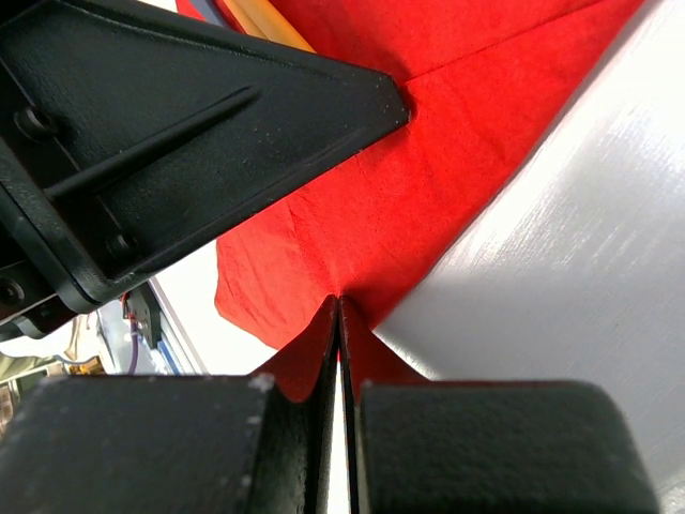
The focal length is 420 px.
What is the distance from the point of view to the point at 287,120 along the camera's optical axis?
9.7 cm

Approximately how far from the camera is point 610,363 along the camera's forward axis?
3.34 inches

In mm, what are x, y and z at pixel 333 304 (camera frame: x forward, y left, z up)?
(136, 3, -16)

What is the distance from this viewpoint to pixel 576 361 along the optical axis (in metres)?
0.09

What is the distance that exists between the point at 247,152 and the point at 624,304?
3.35 inches

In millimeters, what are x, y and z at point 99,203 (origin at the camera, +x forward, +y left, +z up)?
(95, 56, 12)

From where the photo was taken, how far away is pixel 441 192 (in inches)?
4.10

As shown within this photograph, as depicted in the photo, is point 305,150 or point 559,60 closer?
point 559,60

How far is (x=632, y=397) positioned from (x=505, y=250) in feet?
0.13

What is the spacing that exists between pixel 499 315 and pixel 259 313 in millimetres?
128

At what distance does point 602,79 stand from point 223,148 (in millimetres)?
77

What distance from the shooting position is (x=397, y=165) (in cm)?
11.2

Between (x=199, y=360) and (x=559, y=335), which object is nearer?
(x=559, y=335)

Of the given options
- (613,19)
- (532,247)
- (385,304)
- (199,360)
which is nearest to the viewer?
(613,19)

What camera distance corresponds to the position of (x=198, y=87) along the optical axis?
0.305 ft

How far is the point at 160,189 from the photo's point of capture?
9.7 cm

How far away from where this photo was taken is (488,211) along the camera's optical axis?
9.8cm

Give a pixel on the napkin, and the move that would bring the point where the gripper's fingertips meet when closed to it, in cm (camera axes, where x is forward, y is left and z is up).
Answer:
(428, 172), offset (-4.4, -2.4, 3.9)
